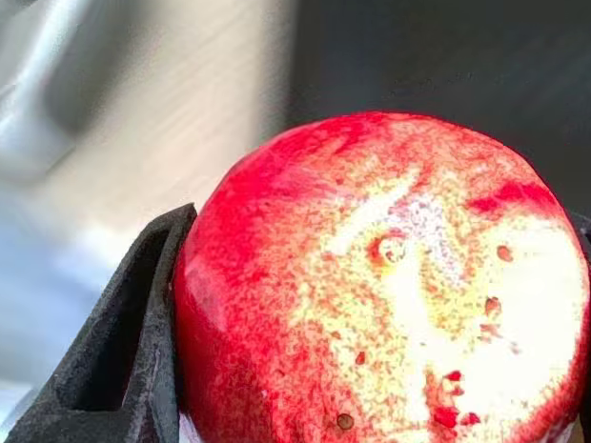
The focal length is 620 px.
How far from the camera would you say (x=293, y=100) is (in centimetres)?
33.1

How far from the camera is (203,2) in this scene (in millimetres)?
382

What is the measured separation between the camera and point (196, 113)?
1.157ft

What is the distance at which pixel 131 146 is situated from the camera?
14.26 inches

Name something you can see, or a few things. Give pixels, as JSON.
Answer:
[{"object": "round red apple", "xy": [383, 334]}]

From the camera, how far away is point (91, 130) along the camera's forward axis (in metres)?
0.379

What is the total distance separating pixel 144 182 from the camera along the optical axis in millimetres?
348

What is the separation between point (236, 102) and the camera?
0.345 meters
